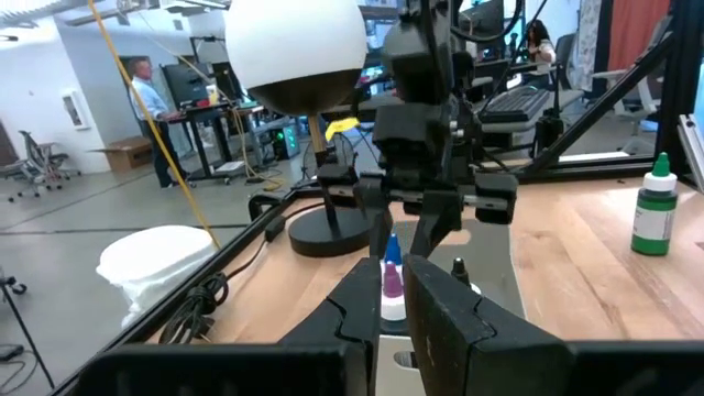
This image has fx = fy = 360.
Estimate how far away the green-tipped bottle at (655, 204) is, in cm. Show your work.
True size ≈ 12.0 cm
Endpoints: (648, 255), (664, 153)
Size in the image = √((664 - 648)² + (255 - 153)²) = 103 px
Distance = focal length × true size / size in the image = 360 × 12.0 / 103 = 41.9 cm
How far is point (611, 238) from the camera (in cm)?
46.7
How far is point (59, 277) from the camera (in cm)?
239.2
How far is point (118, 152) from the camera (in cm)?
486.0
